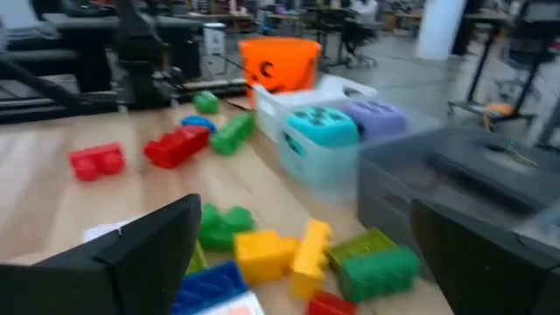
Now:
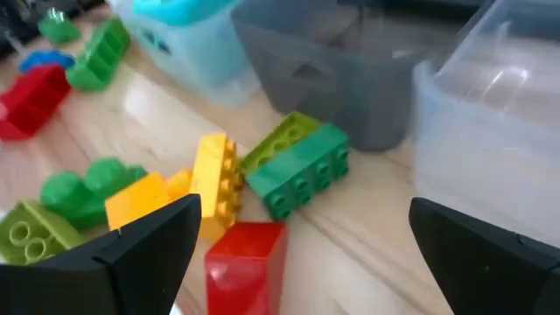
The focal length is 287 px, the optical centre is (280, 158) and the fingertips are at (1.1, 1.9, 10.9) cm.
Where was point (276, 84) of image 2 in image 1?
[371, 204]
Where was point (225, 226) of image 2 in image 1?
[313, 288]
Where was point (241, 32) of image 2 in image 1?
[363, 165]
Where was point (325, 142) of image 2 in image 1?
[401, 259]
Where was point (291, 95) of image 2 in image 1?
[378, 216]
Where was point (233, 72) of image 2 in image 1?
[337, 184]
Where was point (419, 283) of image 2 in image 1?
out of view
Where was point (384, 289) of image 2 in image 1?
out of view
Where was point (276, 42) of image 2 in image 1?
[387, 180]
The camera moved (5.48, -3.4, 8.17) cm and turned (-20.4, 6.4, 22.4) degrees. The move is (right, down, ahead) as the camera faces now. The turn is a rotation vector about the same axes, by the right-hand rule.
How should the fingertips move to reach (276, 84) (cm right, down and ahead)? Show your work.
In image 1: (371, 204)
Lens distortion: small
Without the rotation = (371, 204) rotated by (20.4, -6.4, -22.4) degrees = (330, 71)
Parallax in x = 330 - 276 = 54 px
Pixels from centre = 330 - 280 = 50 px
Depth = (focal length * move right - pixels from centre * move ahead) / parallax = (287 * 5.48 - 50 * 8.17) / 54 = (1572.76 - 408.5) / 54 = 1164.26 / 54 = 21.6 cm
Right of the camera = (x - centre x) * depth / focal length = (276 - 280) * 21.6 / 287 = -0.3 cm
Down from the camera = (y - centre y) * depth / focal length = (84 - 158) * 21.6 / 287 = -5.6 cm
Offset = (right, down, depth) - fingertips = (-0.3, -5.6, 21.6) - (1.1, 1.9, 10.9) = (-1.4, -7.5, 10.7) cm
Would the fingertips close on that exact spot? no
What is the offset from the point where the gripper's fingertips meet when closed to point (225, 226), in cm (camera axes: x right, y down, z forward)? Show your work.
In image 1: (313, 288)
Lens distortion: small
Without the rotation = (313, 288) rotated by (20.4, -6.4, -22.4) degrees = (304, 165)
Parallax in x = 304 - 225 = 79 px
Pixels from centre = 304 - 280 = 24 px
Depth = (focal length * move right - pixels from centre * move ahead) / parallax = (287 * 5.48 - 24 * 8.17) / 79 = (1572.76 - 196.08) / 79 = 1376.68 / 79 = 17.4 cm
Right of the camera = (x - centre x) * depth / focal length = (225 - 280) * 17.4 / 287 = -3.3 cm
Down from the camera = (y - centre y) * depth / focal length = (226 - 158) * 17.4 / 287 = 4.1 cm
Offset = (right, down, depth) - fingertips = (-3.3, 4.1, 17.4) - (1.1, 1.9, 10.9) = (-4.4, 2.2, 6.5) cm
Would the fingertips close on that exact spot? no
